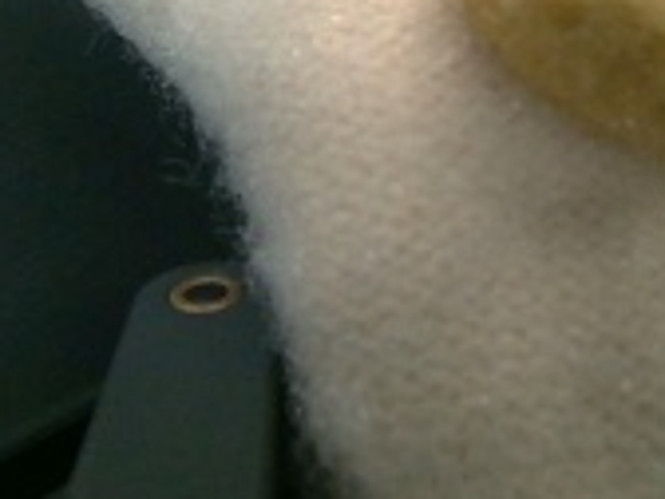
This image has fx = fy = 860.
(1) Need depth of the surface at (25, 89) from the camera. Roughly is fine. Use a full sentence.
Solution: The surface at (25, 89) has a depth from the camera of 6in.
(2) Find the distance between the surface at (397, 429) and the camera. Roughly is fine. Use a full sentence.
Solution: The surface at (397, 429) sits 3in from the camera.
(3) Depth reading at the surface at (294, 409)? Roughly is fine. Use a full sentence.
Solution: In camera coordinates, the surface at (294, 409) has a depth of 3in.
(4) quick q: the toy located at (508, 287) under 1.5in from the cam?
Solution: No.
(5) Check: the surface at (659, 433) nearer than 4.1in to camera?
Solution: Yes.
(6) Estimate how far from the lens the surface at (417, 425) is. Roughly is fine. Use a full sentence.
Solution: The camera sees the surface at (417, 425) at a depth of 3in.
